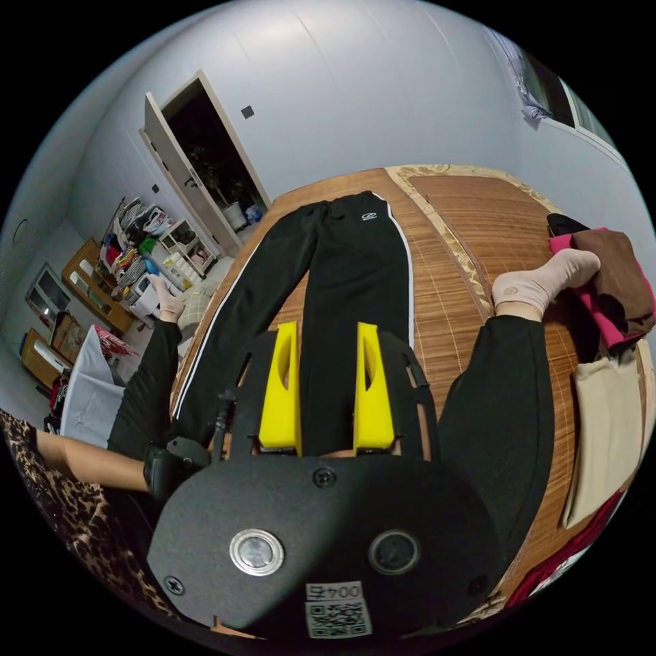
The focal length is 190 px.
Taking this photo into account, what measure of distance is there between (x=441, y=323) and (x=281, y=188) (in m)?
2.046

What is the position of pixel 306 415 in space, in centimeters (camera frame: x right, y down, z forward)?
(-4.0, 14.7, 31.2)

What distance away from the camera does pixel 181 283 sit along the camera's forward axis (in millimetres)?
2038

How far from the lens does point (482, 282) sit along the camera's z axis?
34.1 cm

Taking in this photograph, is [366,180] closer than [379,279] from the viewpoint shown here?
No

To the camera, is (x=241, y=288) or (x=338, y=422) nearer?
(x=338, y=422)

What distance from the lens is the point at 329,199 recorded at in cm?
82.8

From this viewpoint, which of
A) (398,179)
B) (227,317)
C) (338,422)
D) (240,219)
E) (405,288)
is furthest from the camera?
(240,219)

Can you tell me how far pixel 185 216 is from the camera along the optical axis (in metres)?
1.769

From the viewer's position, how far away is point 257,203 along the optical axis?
9.242ft

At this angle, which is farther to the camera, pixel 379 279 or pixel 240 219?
pixel 240 219

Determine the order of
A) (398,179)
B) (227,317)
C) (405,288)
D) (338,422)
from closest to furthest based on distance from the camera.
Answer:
1. (338,422)
2. (405,288)
3. (227,317)
4. (398,179)

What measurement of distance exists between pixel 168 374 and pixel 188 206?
239.7cm

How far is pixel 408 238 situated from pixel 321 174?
1.589 metres

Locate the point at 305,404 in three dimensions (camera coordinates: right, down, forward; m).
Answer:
(-0.042, 0.129, 0.323)

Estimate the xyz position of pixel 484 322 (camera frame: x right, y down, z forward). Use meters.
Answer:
(0.300, -0.018, 0.294)

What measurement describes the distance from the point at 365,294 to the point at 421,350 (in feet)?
0.574

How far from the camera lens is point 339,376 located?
332 millimetres

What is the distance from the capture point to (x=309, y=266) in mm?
538

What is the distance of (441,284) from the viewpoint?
1.218 ft

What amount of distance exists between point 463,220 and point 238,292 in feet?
2.567

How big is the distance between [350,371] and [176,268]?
8.577 feet

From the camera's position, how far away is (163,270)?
1827 millimetres
